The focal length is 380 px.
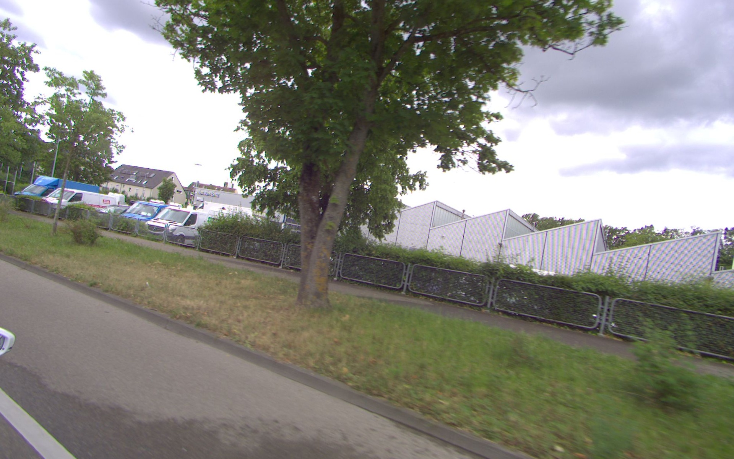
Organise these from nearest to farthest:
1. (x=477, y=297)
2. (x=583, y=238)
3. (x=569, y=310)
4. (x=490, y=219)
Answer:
1. (x=569, y=310)
2. (x=477, y=297)
3. (x=583, y=238)
4. (x=490, y=219)

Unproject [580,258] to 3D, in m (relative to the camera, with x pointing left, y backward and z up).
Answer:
(-21.60, -38.42, -1.86)

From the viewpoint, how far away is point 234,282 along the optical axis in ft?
26.1

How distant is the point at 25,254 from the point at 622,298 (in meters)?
13.6

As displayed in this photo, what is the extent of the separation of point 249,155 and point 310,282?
970cm

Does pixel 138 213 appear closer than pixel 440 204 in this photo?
Yes

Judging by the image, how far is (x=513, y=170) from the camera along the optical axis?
325 inches

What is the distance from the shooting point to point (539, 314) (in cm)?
936

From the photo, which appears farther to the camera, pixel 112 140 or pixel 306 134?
pixel 112 140

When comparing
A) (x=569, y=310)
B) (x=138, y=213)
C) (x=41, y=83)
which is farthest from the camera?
(x=138, y=213)

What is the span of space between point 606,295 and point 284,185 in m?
10.4

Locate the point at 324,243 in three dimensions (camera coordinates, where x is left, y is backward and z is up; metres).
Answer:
(0.70, -6.02, -0.06)

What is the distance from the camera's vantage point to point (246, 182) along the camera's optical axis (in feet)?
45.0

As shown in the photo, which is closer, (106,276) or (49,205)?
(106,276)

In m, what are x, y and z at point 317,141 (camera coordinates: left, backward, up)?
(0.82, -6.05, 1.52)

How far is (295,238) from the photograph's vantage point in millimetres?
13780

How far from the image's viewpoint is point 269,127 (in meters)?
6.10

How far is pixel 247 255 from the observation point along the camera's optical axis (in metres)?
15.0

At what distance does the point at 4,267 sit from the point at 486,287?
35.9ft

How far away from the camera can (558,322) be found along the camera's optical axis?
9108 mm

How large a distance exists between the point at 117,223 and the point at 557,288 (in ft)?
72.3

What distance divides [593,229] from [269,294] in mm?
39460

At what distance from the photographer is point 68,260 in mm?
8458
